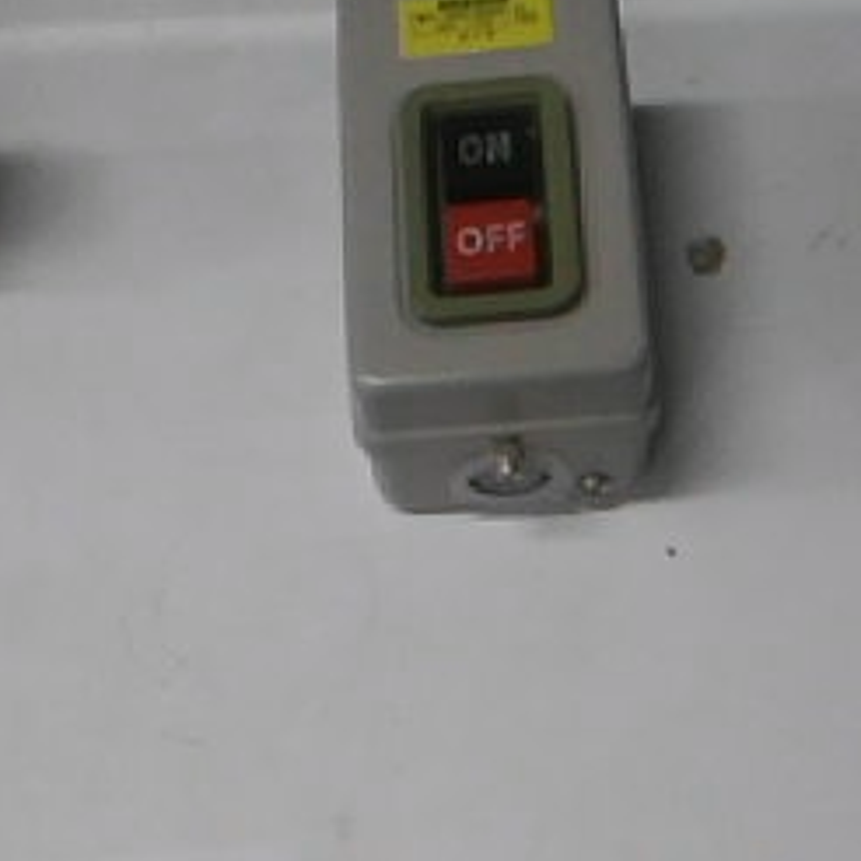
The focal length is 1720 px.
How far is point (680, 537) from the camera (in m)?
0.358
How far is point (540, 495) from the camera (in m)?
0.355
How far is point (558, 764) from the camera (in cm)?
34.0
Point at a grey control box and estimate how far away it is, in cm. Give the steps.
Position in the image: (498, 288)
Opposite edges: (343, 252), (643, 228)
Span in the image = √((643 − 343)² + (252 − 228)²) = 301 px
Physical span ≈ 5.7 cm
Depth = focal length × physical span / span in the image = 1720 × 5.7 / 301 = 32.6 cm
